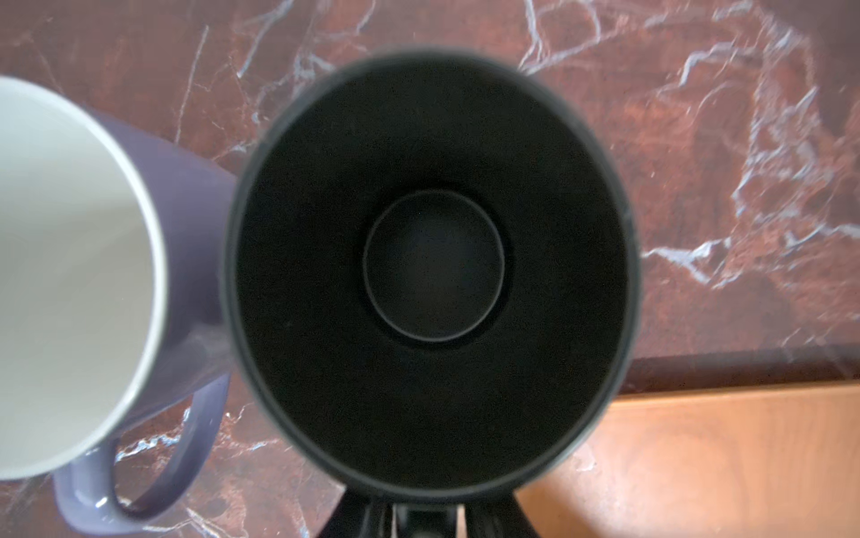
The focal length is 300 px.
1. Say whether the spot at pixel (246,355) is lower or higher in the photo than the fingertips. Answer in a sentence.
In the photo, the spot at pixel (246,355) appears higher than the fingertips.
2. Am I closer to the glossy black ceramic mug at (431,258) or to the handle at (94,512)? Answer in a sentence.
Pretty sure it's the glossy black ceramic mug.
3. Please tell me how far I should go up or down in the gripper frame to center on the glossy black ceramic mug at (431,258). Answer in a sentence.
Move 1.2 inches up.
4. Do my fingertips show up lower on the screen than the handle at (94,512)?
No.
